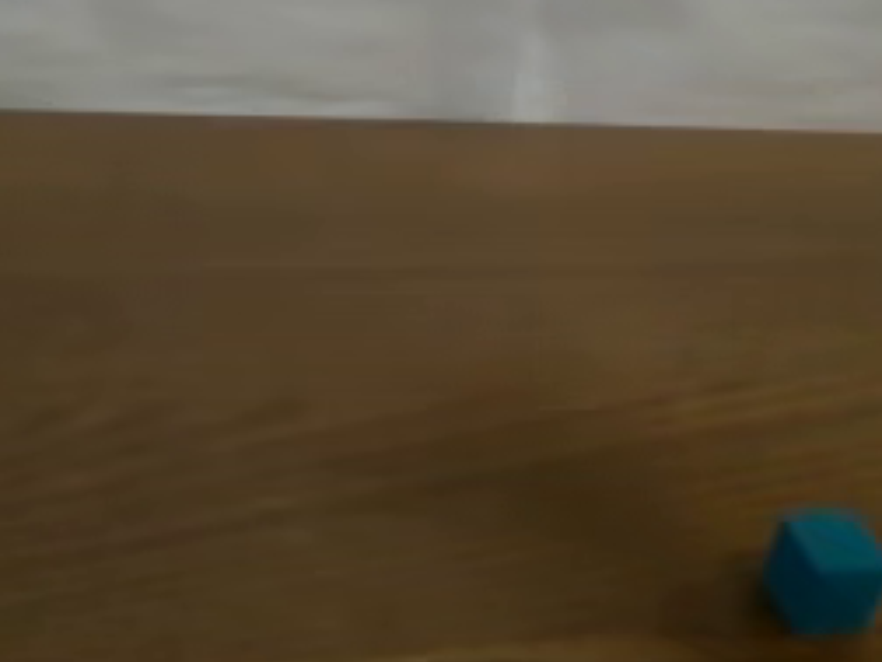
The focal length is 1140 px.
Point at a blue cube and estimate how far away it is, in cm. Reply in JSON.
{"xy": [820, 569], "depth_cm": 34.5}
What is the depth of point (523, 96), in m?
0.680
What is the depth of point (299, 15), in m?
0.625
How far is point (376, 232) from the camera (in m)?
0.546
